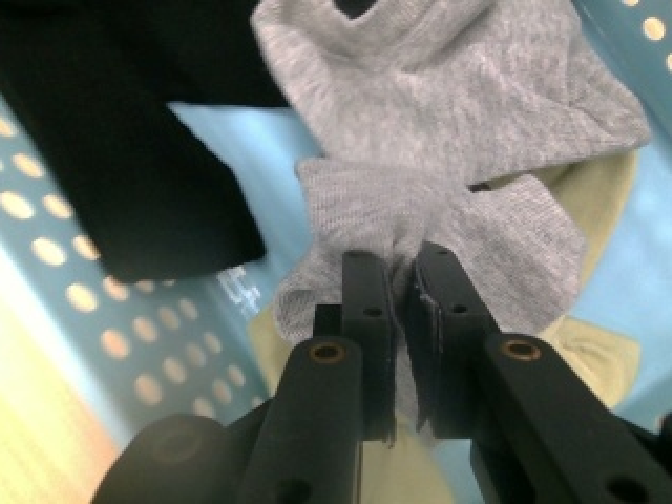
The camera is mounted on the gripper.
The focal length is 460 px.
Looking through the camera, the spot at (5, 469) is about 20.2 centimeters away.
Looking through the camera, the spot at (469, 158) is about 14.4 centimeters away.
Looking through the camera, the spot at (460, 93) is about 15.1 centimeters away.
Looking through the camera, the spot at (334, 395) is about 6.1 centimeters away.
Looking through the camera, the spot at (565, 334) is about 17.8 centimeters away.
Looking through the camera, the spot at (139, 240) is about 15.4 centimeters away.
